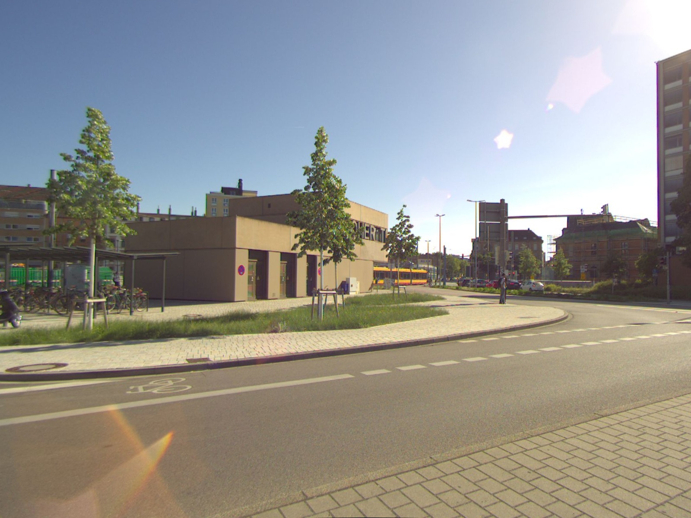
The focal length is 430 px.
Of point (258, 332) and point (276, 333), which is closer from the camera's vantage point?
point (276, 333)

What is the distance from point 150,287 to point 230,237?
22.3ft

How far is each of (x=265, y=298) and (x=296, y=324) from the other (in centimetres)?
1248

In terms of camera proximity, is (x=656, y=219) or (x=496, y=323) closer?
(x=496, y=323)

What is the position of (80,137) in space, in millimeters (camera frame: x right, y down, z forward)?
(-6958, -3052, 11621)

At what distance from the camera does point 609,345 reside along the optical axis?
8233 millimetres

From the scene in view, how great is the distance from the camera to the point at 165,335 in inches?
426

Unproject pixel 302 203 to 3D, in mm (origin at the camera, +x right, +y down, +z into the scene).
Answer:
(-1451, -1838, 14711)

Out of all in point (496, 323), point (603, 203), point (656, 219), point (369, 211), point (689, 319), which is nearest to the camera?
point (496, 323)

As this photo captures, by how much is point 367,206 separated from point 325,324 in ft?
91.5

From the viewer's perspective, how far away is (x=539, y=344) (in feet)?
28.5

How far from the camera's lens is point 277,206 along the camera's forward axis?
1323 inches

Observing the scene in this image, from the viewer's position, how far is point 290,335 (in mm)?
10176

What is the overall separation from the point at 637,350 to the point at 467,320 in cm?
530

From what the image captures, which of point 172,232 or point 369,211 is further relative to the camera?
point 369,211

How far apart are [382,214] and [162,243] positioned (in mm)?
22075

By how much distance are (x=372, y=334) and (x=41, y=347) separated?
6877 mm

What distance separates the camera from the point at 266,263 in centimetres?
2602

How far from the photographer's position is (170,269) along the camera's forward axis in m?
25.7

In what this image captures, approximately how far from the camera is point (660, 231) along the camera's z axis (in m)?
70.0

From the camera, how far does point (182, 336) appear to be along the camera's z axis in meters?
10.2

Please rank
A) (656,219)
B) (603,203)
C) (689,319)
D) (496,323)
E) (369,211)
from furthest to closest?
(656,219), (369,211), (603,203), (689,319), (496,323)

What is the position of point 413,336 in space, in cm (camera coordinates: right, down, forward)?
(152, 168, 945)
